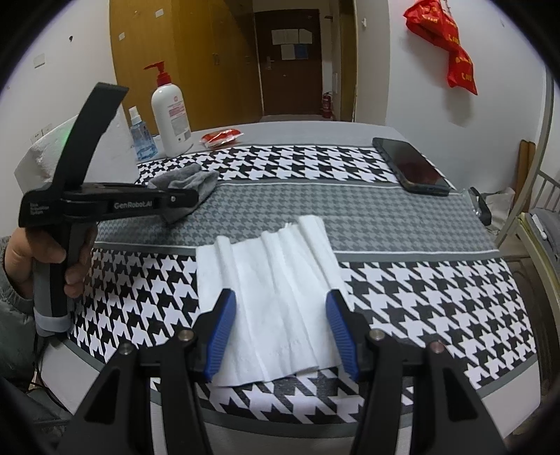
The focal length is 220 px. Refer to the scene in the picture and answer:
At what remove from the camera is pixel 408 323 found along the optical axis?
119 mm

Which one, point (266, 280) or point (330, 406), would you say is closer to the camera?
point (330, 406)

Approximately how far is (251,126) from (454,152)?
140.8 cm

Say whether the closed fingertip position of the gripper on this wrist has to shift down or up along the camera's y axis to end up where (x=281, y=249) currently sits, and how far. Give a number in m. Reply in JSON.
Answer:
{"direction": "up", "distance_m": 0.028}

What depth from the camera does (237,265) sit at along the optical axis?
0.161 metres

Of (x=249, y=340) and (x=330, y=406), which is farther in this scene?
(x=249, y=340)

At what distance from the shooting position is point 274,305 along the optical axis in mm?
136

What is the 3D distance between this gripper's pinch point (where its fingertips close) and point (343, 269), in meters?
0.056

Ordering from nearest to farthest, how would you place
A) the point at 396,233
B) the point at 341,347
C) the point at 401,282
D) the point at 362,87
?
1. the point at 341,347
2. the point at 401,282
3. the point at 396,233
4. the point at 362,87

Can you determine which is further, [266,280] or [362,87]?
[362,87]

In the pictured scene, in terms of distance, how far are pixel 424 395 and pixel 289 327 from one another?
88 millimetres

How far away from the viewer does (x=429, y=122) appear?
3.054 feet

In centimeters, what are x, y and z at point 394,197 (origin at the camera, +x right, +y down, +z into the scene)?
(13.1, -4.7, 21.8)

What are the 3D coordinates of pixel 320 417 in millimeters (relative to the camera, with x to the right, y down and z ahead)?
(22, 99, 86)

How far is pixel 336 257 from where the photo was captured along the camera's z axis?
0.544 ft

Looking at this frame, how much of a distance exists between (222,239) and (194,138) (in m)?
0.379

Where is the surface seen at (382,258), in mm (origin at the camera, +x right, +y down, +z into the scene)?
(83, 16, 161)

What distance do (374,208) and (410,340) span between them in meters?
0.137

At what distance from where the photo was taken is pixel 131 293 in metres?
0.151

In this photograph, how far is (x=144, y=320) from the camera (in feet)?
0.438

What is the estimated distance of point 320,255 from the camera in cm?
16.0

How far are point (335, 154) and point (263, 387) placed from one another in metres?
0.306

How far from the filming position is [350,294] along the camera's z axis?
0.142 m

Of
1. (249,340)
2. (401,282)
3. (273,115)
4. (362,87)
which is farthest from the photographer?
(273,115)

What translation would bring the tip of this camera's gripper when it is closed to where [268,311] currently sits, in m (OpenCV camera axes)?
(-0.008, 0.011, 0.003)

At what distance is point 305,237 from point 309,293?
0.167ft

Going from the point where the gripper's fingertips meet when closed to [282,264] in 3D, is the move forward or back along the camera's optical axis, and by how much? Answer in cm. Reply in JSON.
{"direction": "forward", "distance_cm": 2.9}
